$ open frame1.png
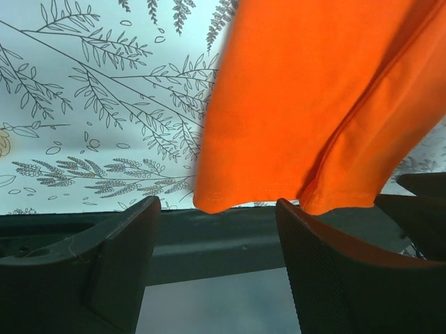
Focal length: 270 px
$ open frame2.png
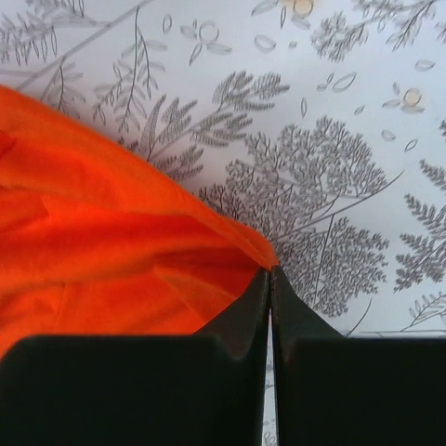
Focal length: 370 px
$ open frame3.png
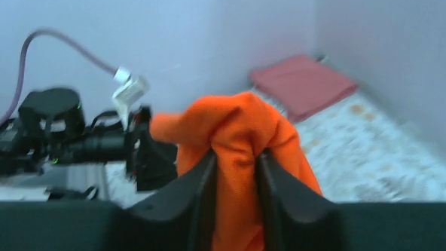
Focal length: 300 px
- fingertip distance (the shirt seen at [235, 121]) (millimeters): 36
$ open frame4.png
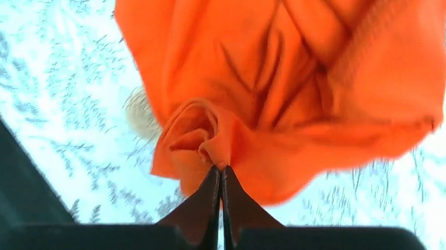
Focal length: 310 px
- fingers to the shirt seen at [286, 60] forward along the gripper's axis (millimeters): 59
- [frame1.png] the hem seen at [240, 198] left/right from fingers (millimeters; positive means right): +19
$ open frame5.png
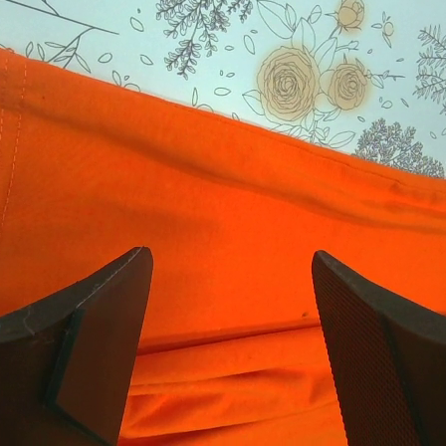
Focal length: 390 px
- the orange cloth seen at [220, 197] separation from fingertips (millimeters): 60
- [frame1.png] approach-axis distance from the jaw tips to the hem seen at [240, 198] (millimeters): 39
